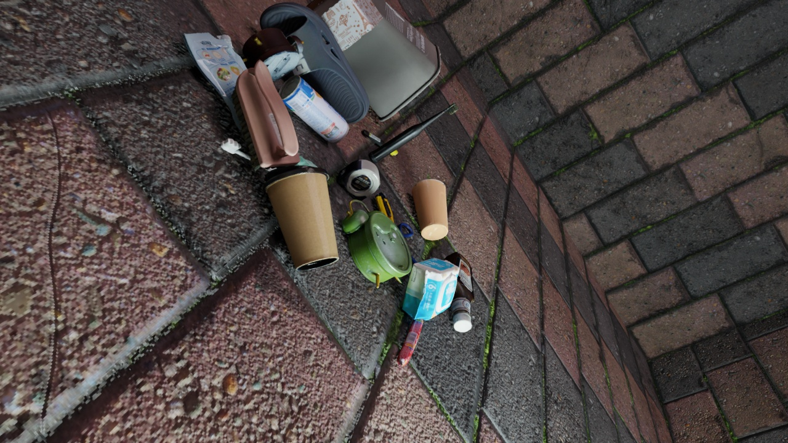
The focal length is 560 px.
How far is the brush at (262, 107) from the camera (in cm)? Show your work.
Opposite edges: (256, 62), (293, 165)
Real span across the line of sight: about 15.1 cm
Span in pixels = sqrt((293 - 256)^2 + (165 - 62)^2) = 109 px
Distance = focal length * real span / span in pixels = 560 * 15.1 / 109 = 77.6 cm
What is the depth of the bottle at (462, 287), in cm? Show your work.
Opposite edges: (456, 252), (464, 333)
Real span across the line of sight: about 17.1 cm
Span in pixels = sqrt((464 - 456)^2 + (333 - 252)^2) = 81 px
Distance = focal length * real span / span in pixels = 560 * 17.1 / 81 = 118.2 cm
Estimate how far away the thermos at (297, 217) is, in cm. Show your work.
Opposite edges: (294, 166), (308, 269)
Real span across the line of sight: about 14.4 cm
Span in pixels = sqrt((308 - 294)^2 + (269 - 166)^2) = 104 px
Distance = focal length * real span / span in pixels = 560 * 14.4 / 104 = 77.5 cm
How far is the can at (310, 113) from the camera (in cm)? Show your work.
Opposite edges: (284, 82), (342, 138)
Real span across the line of sight: about 14.4 cm
Span in pixels = sqrt((342 - 284)^2 + (138 - 82)^2) = 81 px
Distance = focal length * real span / span in pixels = 560 * 14.4 / 81 = 99.6 cm
